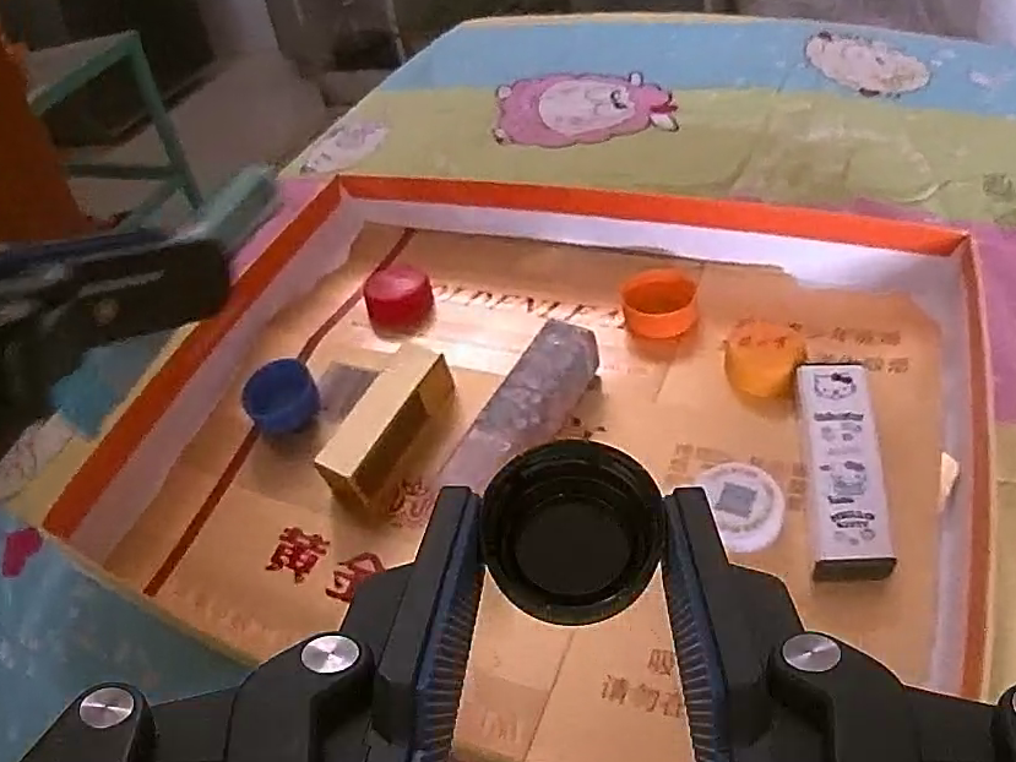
If every pixel's y is replaced by the image height minus y, which side of the red cap located at (397, 297) does the orange cap located at (661, 305) land on, left or right?
[1] left
[2] right
-> 2
Rotating the picture 90 degrees counterclockwise, which would sit farther left, the white cap located at (737, 493) or the red cap located at (397, 297)?
[1] the red cap
[2] the white cap
-> 1
Sweeping a ruler's edge top-to-bottom across the picture, which object does it meet first, the red cap located at (397, 297) or the white cap located at (737, 493)?
[1] the red cap
[2] the white cap
-> 1
Turn the photo upside down with a half-turn. Is the orange cap located at (661, 305) then to the left or right of the blue cap located at (281, 395)?
[1] left
[2] right
-> 1
